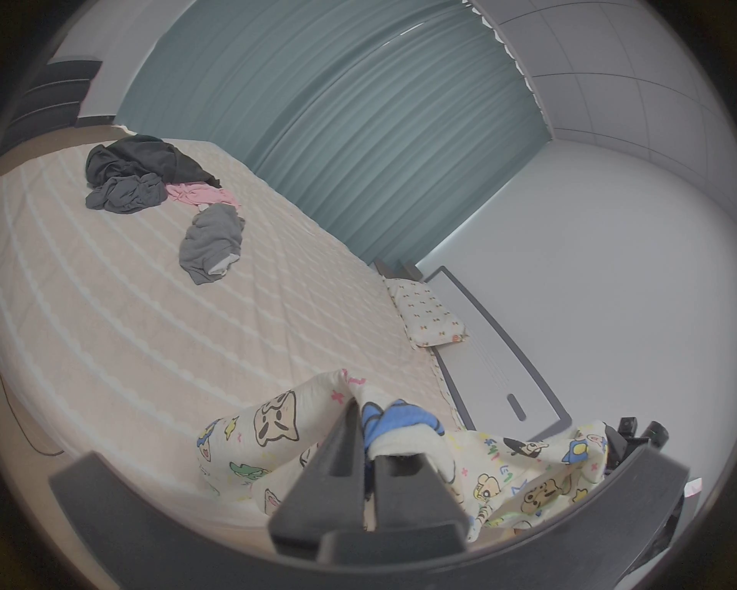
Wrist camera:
[INFO] lens-to-point column 392, row 176 distance: 149.9 cm
[INFO] proximity winner point column 380, row 188 vs point column 380, row 372: point column 380, row 372
[INFO] point column 380, row 262 camera distance: 195.2 cm
[INFO] sensor-to-point column 486, row 326 distance: 112.2 cm
[INFO] point column 337, row 115 distance from viewpoint: 115.2 cm
[INFO] camera-to-point column 530, row 375 distance: 77.9 cm
[INFO] real distance point column 337, row 115 to point column 392, row 176: 64.8 cm
